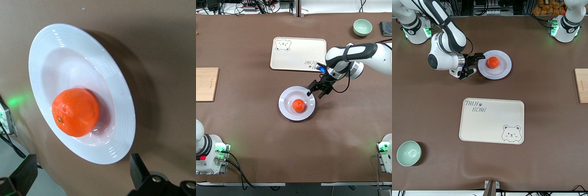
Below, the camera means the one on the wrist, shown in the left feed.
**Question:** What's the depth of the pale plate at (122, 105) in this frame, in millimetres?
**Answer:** 181

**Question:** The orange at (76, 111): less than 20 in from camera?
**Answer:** Yes.

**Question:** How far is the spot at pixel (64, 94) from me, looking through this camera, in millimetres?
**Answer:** 227

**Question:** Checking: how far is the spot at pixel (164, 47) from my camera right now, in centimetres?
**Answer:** 15.7

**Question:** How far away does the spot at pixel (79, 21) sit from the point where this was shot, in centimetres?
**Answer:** 21.5

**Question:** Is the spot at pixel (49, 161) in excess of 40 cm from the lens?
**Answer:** Yes.

